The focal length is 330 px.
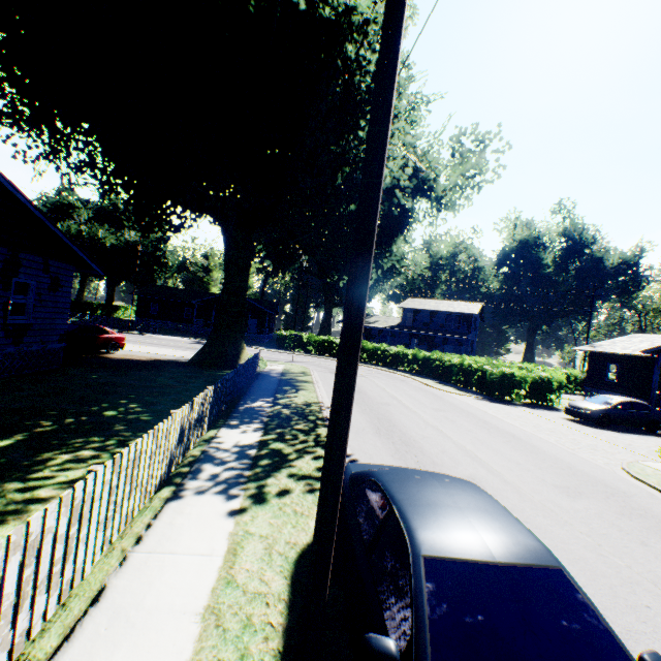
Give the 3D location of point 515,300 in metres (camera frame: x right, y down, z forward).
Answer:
(41.54, -6.83, 74.06)

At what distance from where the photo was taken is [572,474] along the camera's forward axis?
9.54m

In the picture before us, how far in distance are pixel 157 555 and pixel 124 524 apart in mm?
814

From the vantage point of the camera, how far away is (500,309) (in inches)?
2995

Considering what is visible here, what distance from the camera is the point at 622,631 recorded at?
4.11 metres

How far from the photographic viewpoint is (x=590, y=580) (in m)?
4.99

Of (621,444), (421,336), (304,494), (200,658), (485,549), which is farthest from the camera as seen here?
(421,336)

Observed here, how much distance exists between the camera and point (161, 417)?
972 cm

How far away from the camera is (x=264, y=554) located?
4.48m

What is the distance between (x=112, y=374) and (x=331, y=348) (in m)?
26.0

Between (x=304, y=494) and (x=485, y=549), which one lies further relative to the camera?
(x=304, y=494)

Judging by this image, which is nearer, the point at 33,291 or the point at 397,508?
the point at 397,508

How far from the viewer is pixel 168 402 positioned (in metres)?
11.4

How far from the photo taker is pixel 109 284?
59500 mm

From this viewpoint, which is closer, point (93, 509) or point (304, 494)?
point (93, 509)

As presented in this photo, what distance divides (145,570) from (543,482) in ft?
30.1

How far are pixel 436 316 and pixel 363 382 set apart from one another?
3049 cm

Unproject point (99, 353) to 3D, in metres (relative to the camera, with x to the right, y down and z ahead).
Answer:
(-13.58, 1.37, 19.44)

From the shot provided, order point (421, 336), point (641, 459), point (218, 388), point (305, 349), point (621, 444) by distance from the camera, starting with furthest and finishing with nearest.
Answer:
point (421, 336) > point (305, 349) > point (621, 444) > point (641, 459) > point (218, 388)

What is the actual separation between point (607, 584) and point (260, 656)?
5228 mm

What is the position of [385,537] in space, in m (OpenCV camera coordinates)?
(0.52, 1.95, 3.12)

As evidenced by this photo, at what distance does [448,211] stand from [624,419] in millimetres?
15481

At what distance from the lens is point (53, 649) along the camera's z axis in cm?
294
